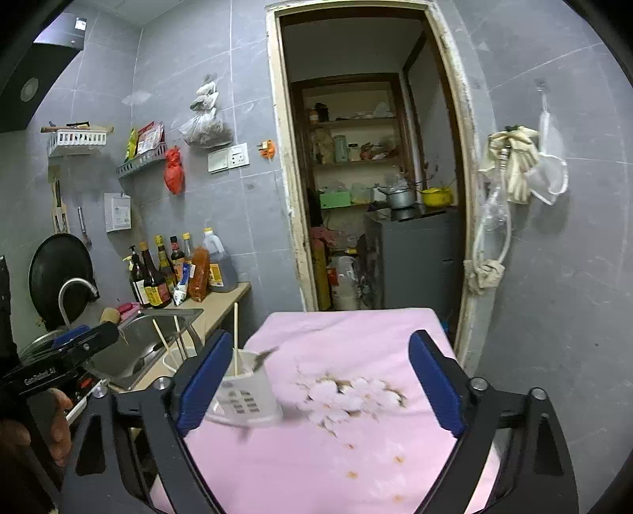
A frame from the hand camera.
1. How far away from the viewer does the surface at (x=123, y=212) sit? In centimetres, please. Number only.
74.3
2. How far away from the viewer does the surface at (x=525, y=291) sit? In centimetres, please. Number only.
63.0
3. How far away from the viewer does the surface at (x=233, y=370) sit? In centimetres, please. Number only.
36.8
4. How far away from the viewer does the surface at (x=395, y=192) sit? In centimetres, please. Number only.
142.9
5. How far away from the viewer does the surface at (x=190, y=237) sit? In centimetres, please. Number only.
92.2
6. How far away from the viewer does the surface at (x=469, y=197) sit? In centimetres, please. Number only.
80.4
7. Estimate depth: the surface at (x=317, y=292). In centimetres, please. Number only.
108.3
